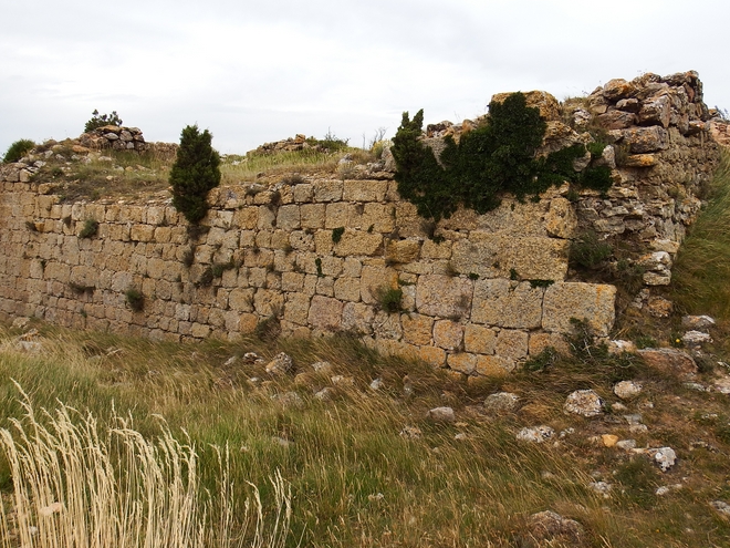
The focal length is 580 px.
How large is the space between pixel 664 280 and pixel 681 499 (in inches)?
107

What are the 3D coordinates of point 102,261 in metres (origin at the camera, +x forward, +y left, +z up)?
(10.86, 5.05, 0.23)

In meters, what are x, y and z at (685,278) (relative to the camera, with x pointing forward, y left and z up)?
(6.59, -3.57, -0.05)

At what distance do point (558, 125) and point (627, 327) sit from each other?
90.7 inches

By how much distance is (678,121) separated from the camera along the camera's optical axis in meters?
7.47

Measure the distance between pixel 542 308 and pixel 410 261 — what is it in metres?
1.79

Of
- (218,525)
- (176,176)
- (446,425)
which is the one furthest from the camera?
(176,176)

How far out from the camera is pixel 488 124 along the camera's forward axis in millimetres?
6867

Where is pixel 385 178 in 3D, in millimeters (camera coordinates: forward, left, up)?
(7779, -274, 1289)

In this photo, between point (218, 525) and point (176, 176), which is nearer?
point (218, 525)

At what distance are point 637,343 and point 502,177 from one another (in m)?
2.29

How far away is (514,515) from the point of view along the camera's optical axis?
407cm

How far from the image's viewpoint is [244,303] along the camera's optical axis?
29.6 ft

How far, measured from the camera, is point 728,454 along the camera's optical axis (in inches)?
185

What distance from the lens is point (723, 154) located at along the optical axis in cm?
918

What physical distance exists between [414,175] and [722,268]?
3728 mm

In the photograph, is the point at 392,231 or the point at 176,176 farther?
the point at 176,176

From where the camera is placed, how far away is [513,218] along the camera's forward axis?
6.67 m

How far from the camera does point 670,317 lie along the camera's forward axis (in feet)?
20.8

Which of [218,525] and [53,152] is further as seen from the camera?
[53,152]

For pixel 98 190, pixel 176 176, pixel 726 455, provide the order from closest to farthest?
1. pixel 726 455
2. pixel 176 176
3. pixel 98 190

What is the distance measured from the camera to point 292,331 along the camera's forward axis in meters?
8.45

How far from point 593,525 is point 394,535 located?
131cm
